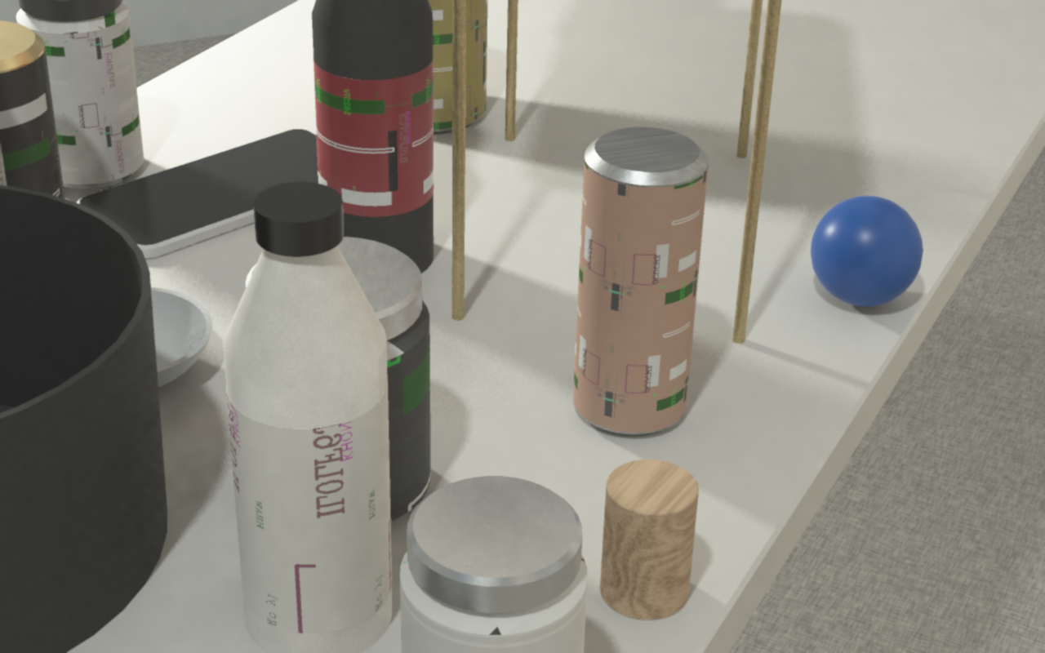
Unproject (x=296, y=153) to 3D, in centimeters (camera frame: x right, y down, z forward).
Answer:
(-13.3, -10.2, 100.1)

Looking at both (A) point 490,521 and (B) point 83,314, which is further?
(B) point 83,314

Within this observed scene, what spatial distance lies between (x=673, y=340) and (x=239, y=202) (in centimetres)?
30.6

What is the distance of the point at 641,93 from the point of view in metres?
1.108

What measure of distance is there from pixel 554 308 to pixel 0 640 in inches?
13.73

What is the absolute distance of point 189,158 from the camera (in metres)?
1.010

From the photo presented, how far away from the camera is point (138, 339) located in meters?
0.634

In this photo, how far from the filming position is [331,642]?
639 mm

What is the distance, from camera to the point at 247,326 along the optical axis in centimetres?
58.2

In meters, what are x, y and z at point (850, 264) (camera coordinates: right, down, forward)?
(0.164, -0.031, 0.849)

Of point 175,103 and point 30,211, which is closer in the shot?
point 30,211

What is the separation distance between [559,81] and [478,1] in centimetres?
12.3

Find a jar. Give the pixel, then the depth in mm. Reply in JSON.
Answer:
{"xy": [493, 570], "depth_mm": 542}

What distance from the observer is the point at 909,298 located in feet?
2.918

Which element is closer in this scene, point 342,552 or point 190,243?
point 342,552

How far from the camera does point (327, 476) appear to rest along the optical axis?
1.966ft

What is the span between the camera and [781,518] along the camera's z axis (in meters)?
0.727

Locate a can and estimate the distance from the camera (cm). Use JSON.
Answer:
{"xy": [638, 278], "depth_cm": 72.8}

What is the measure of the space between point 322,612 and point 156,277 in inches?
12.30
